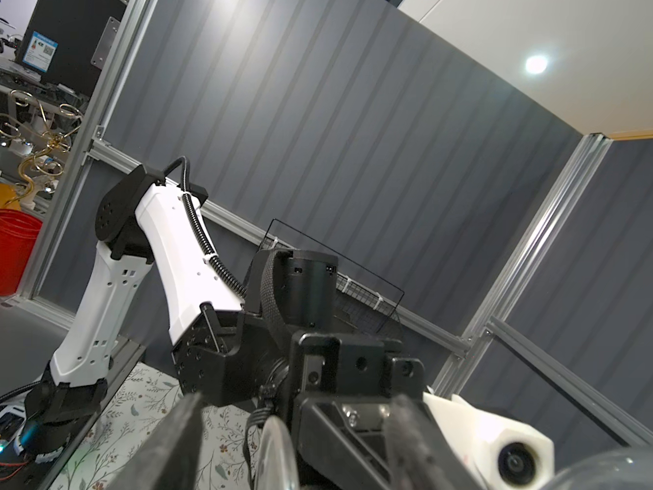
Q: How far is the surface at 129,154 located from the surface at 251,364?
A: approximately 64.3 centimeters
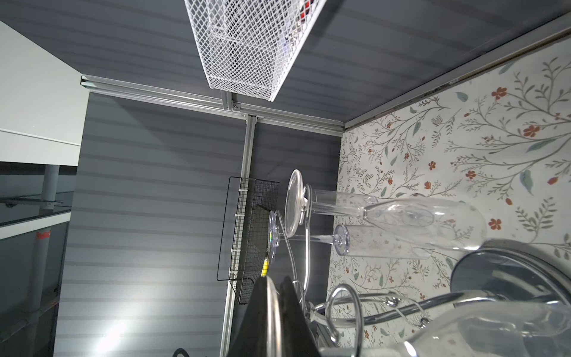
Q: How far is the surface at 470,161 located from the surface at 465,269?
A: approximately 17.1 centimeters
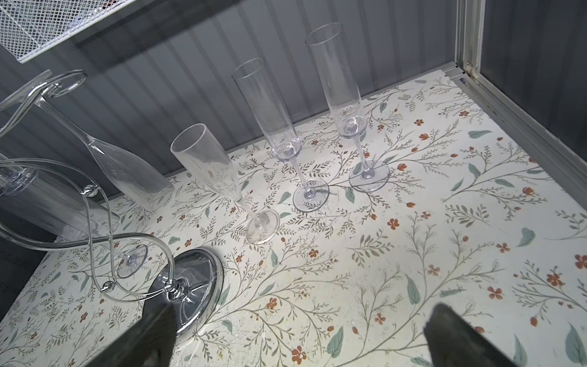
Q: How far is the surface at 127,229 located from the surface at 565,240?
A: approximately 81.4 centimeters
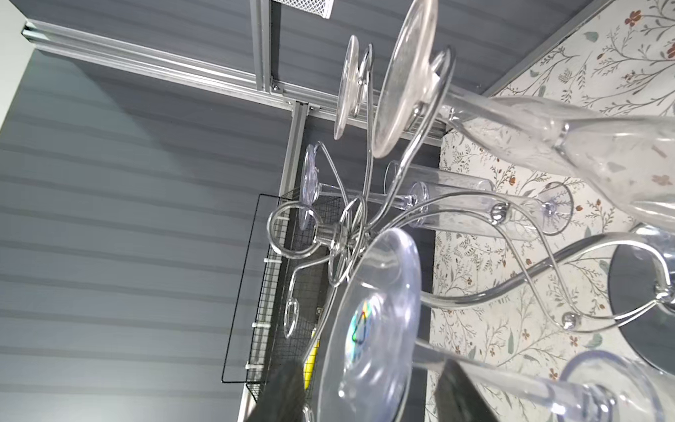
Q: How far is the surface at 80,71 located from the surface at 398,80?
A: approximately 88.9 centimeters
